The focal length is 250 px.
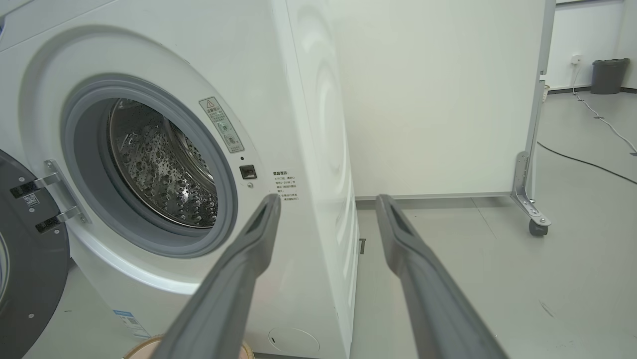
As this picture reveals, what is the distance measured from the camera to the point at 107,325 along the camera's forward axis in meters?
0.735

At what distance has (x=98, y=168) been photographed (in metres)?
0.464

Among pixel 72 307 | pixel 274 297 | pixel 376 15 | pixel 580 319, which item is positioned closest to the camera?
pixel 274 297

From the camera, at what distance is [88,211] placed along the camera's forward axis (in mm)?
475

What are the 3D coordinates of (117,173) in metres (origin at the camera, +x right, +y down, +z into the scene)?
(-0.409, -0.049, 0.504)

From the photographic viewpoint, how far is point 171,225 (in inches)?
20.80

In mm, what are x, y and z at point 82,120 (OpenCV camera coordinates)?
(-379, -125, 392)

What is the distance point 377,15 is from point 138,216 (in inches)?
32.45

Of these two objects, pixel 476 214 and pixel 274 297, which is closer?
pixel 274 297

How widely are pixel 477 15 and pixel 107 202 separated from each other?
3.308ft

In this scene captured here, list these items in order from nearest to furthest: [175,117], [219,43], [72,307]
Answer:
[219,43], [175,117], [72,307]

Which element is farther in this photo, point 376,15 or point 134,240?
point 376,15

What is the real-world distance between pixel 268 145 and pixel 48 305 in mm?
516

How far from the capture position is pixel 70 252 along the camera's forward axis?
1.709ft

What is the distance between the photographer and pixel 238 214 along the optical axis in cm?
39.7

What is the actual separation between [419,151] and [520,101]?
1.079 feet

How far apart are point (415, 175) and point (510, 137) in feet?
1.048

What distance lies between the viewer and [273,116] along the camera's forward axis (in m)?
0.298

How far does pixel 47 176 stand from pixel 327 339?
0.617 m

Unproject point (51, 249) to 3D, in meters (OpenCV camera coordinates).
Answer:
(-0.474, 0.095, 0.426)

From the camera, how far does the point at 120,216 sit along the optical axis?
1.582 ft

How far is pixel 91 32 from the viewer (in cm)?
29.8
